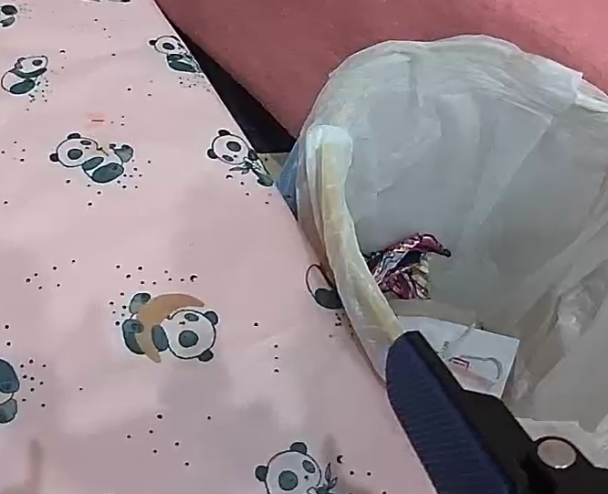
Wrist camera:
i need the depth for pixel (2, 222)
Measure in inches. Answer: ~8.2 inches
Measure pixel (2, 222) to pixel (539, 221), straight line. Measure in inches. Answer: ~13.8 inches
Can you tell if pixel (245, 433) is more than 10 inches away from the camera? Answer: no
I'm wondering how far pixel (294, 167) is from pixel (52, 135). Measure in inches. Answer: ~4.5 inches
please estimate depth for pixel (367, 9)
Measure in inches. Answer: ~16.2 inches
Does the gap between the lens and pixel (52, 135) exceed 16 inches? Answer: no
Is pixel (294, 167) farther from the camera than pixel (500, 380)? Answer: no
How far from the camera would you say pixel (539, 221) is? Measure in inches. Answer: ~15.4 inches
